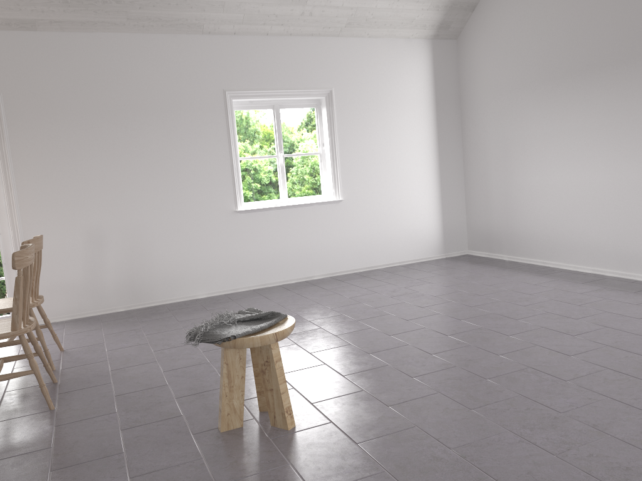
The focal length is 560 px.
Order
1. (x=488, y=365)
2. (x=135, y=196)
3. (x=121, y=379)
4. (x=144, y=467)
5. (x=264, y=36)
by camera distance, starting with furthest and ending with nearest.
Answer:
(x=264, y=36) > (x=135, y=196) > (x=121, y=379) > (x=488, y=365) > (x=144, y=467)

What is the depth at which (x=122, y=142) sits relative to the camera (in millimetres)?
5317

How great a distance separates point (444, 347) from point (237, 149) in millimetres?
3244

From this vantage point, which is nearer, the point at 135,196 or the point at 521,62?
the point at 135,196

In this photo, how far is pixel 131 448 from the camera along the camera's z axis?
2.52 metres

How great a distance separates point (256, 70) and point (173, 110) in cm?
98

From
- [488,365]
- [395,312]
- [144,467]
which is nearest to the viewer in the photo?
[144,467]

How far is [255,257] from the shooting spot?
19.5ft

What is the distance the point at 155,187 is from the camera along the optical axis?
17.9 ft

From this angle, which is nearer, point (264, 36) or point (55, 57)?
point (55, 57)

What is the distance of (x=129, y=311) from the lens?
5.38 m

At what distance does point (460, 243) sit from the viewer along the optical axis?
700 cm

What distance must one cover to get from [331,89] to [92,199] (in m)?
2.76

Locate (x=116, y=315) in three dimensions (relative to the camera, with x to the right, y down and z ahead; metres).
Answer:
(-1.94, 0.71, 5.26)

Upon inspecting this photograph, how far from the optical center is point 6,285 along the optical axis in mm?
5183

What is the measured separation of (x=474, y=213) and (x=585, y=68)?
2.19 m

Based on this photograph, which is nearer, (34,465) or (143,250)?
(34,465)

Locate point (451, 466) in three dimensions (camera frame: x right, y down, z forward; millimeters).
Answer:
(505, 874, 2150)

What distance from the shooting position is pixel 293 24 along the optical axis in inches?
227

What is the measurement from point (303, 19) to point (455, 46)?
2.07m

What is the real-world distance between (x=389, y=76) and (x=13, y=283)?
4494mm

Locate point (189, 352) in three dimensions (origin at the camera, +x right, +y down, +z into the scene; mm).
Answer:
(-927, 786, 3905)

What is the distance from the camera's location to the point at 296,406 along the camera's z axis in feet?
9.27
